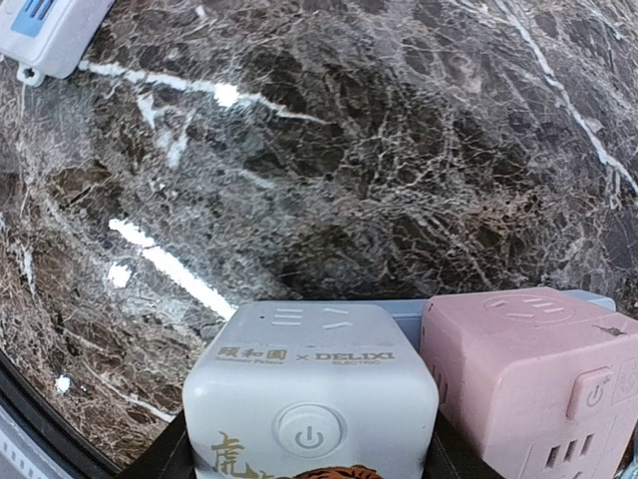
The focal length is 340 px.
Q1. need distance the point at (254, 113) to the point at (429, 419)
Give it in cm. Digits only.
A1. 12.5

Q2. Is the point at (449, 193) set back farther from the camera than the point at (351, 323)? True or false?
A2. True.

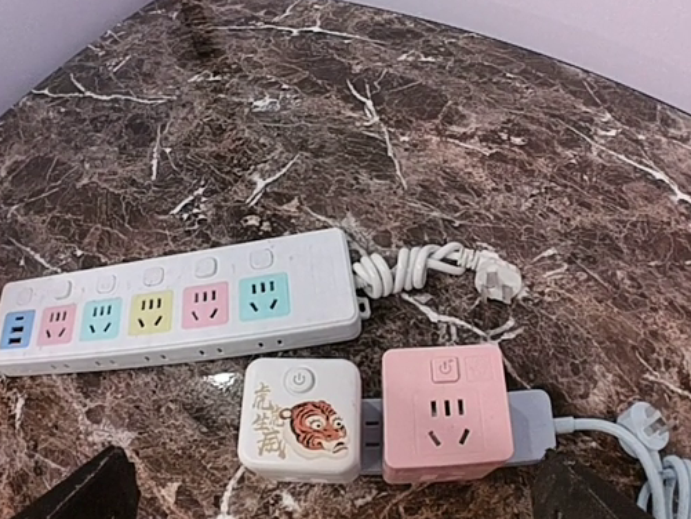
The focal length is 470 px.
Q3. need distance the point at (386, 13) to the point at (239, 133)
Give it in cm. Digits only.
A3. 28.6

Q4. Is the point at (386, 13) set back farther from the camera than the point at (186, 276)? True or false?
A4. True.

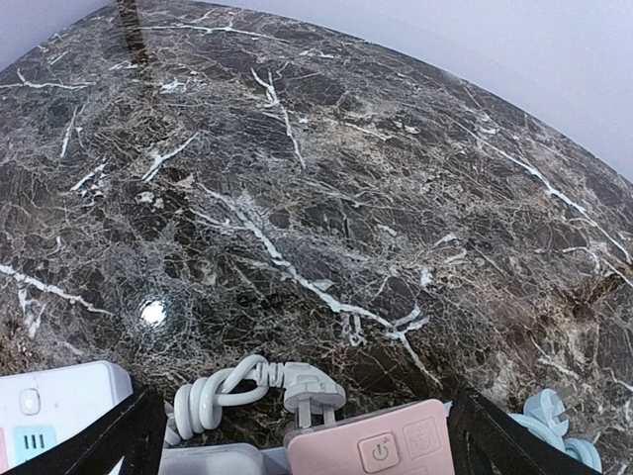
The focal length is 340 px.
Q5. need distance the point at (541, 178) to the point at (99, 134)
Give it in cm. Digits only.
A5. 46.9

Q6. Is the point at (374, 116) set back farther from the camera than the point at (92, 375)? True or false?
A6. True.

